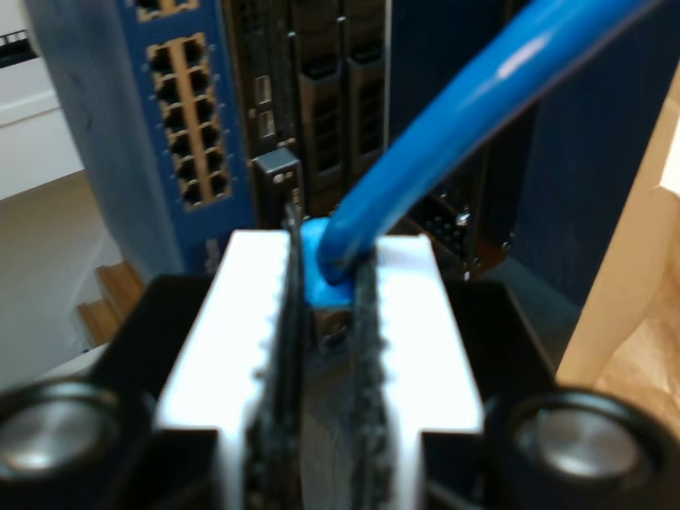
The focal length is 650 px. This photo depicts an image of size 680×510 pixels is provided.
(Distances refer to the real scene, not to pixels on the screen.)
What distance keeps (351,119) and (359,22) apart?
5.0 centimetres

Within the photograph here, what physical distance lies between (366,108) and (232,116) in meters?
0.077

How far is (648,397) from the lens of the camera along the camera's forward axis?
0.396 m

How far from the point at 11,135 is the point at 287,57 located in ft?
10.561

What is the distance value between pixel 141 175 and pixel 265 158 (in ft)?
0.217

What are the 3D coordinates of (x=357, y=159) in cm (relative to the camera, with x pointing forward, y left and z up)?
(37.1, -0.6, 5.3)

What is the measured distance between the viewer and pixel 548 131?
1.570 feet

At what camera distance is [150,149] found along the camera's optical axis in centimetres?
31.2

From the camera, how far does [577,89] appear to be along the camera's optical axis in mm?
442

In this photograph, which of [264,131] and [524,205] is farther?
[524,205]

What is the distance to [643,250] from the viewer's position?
40.0 centimetres

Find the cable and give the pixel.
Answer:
[466, 117]

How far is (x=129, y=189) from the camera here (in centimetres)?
38.0

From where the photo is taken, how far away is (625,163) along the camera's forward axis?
43.1cm

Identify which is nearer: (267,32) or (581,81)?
(267,32)

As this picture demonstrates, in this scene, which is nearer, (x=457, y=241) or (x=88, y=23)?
(x=88, y=23)

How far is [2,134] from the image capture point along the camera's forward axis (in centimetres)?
307.9

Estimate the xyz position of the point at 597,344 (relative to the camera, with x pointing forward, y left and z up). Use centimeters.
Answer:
(45.2, -17.4, -6.4)
